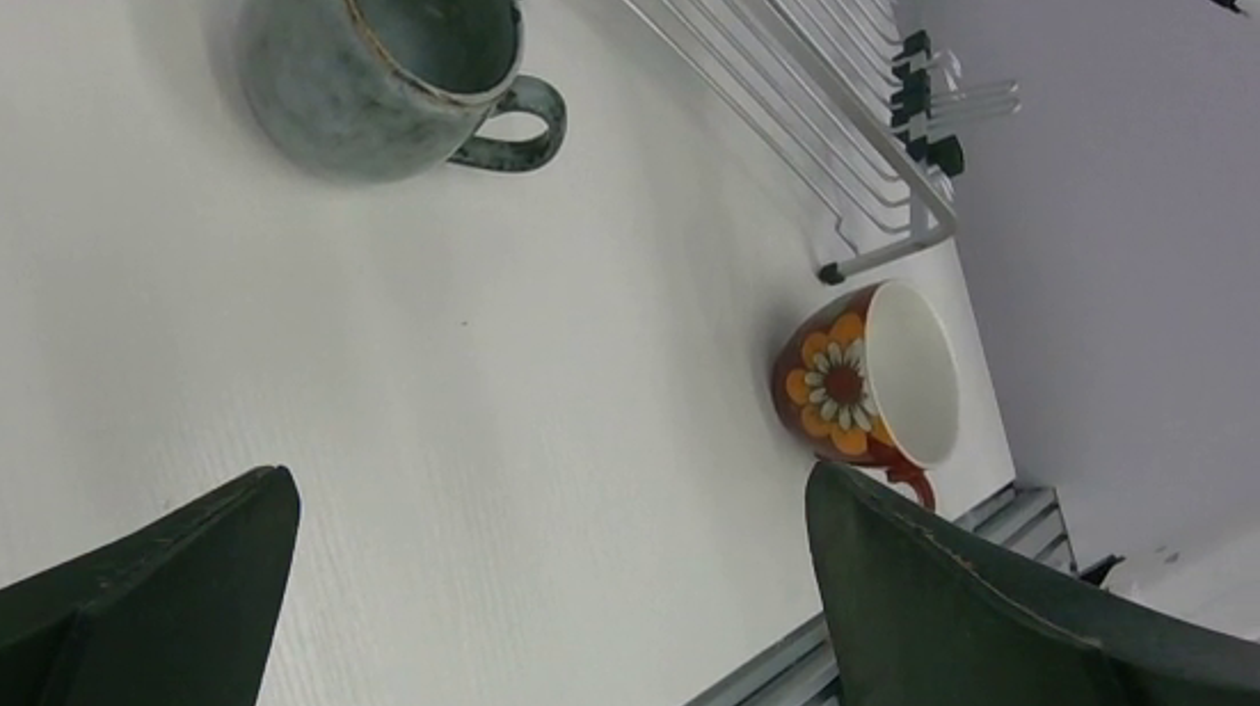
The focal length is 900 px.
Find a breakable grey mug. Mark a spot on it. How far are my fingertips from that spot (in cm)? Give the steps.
Where the fingertips would meet: pixel (548, 486), depth: about 14.9 cm
Breakable grey mug: pixel (401, 74), depth: about 29.6 cm
Ahead = object depth - fingertip depth = 29.6 - 14.9 = 14.7 cm
Right of the fingertips: about -4.8 cm
Down from the fingertips: about -11.8 cm
Total distance = sqrt(ahead^2 + right^2 + down^2) = sqrt(14.7^2 + (-4.8)^2 + (-11.8)^2) = 19.5 cm
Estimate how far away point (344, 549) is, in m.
0.346
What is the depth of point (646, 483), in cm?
46.4
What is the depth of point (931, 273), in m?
0.738
